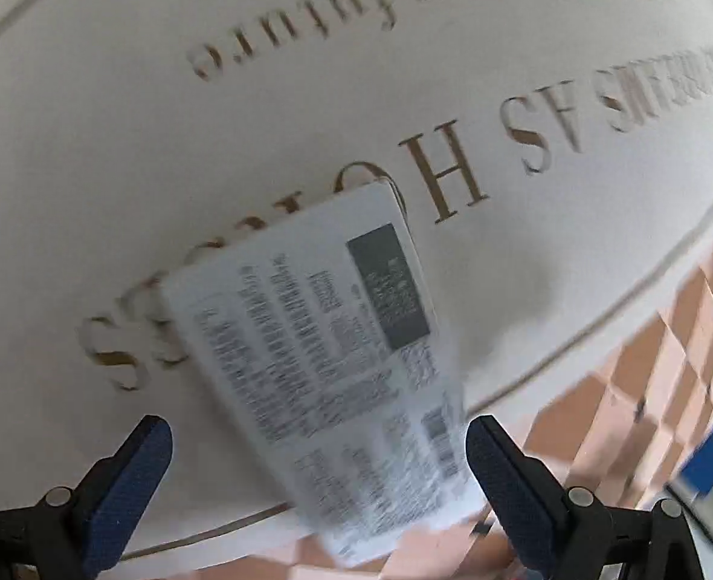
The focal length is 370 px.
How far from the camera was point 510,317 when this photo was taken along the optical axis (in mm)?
140

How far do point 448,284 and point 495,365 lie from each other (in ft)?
0.136

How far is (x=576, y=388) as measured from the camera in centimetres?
15.9

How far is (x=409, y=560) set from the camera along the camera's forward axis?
167 mm

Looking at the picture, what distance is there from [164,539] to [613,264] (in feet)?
0.834

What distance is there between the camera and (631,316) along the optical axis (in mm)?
158

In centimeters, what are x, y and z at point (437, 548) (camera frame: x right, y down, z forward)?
(4.9, 14.2, 16.9)

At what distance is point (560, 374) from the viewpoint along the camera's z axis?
0.503ft

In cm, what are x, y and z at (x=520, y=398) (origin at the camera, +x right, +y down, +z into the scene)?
(7.3, 4.7, 14.9)

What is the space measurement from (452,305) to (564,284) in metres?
0.059

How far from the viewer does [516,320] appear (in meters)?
0.141

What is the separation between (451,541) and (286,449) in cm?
12.1

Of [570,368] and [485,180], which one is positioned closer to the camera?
[485,180]

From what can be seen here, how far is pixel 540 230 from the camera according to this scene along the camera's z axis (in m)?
0.138

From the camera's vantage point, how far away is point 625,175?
145 mm

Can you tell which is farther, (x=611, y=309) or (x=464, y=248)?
(x=611, y=309)
